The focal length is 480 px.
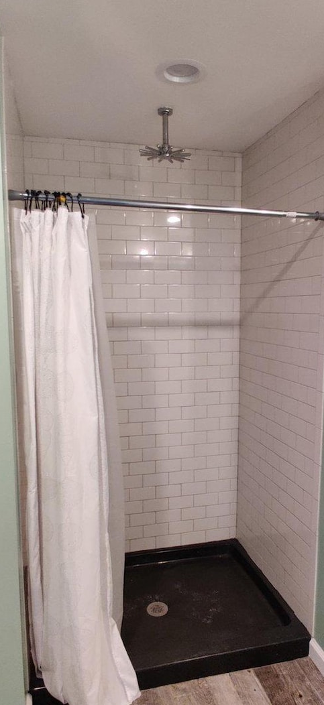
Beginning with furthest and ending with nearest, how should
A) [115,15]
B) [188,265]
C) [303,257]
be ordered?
[188,265]
[303,257]
[115,15]

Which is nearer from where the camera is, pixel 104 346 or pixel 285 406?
pixel 104 346

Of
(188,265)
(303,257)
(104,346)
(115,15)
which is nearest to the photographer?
(115,15)

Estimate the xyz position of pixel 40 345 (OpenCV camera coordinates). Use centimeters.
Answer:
(-43, -2, 175)

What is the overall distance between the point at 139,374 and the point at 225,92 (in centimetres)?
149

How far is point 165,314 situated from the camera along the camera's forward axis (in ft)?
9.22

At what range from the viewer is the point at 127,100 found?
2.11m

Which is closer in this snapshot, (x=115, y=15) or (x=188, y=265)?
(x=115, y=15)

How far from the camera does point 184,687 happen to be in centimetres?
200

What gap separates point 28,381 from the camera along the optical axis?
1.75 metres

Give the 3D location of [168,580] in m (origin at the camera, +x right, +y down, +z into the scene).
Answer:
(0.04, 1.30, 2.71)

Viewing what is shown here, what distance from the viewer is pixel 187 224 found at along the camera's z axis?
280 centimetres

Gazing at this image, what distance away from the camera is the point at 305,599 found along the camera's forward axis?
7.06ft

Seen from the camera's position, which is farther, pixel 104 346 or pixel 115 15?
pixel 104 346

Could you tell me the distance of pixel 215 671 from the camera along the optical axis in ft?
6.72

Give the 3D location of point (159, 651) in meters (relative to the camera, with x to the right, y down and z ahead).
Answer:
(-0.01, 1.31, 2.08)

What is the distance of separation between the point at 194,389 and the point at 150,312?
0.53 metres

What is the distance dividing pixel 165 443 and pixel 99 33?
2033 millimetres

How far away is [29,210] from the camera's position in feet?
5.71

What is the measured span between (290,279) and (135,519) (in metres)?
1.66

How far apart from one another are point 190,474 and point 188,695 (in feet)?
3.89

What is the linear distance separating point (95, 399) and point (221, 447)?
1.40m

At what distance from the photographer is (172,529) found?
9.63ft
